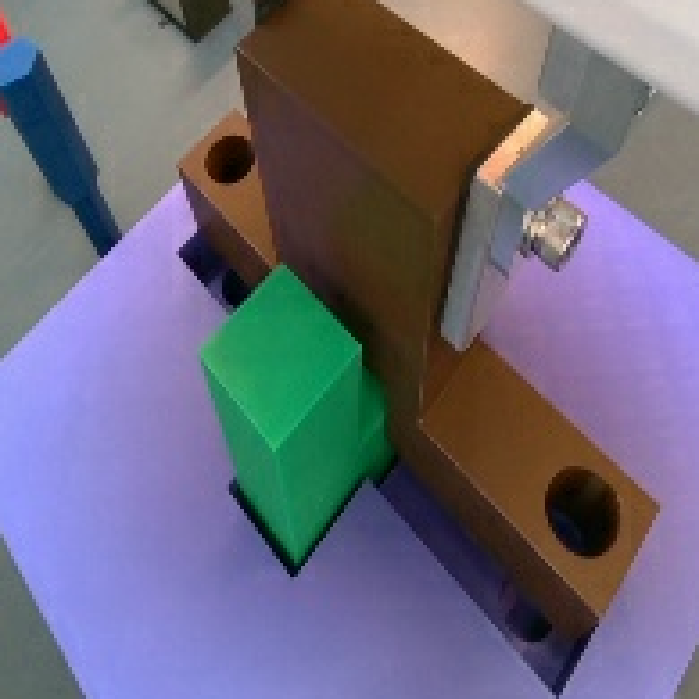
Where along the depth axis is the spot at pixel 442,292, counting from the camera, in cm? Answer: 13.6 centimetres
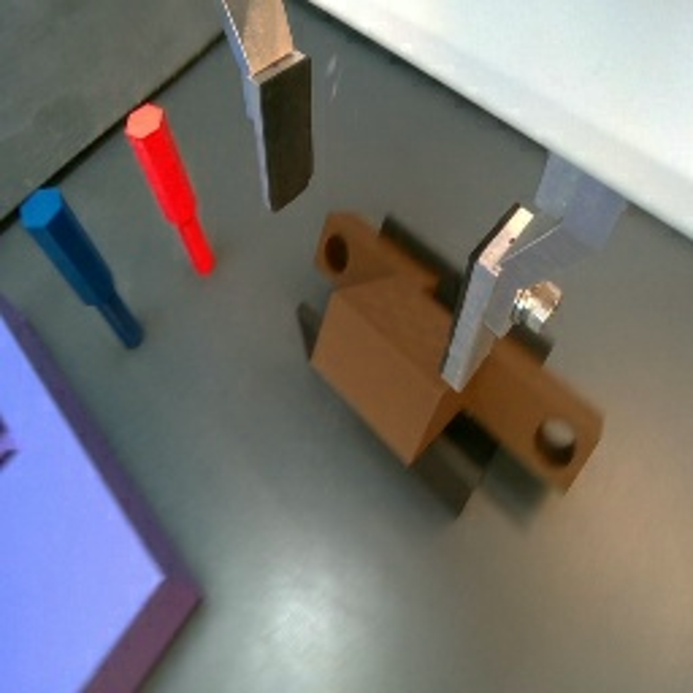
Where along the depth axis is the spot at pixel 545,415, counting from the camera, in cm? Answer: 21.5 centimetres
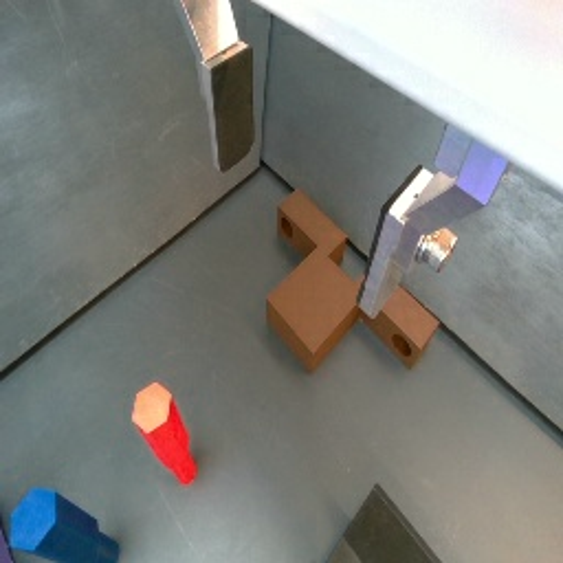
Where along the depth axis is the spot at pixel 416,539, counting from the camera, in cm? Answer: 22.0 centimetres
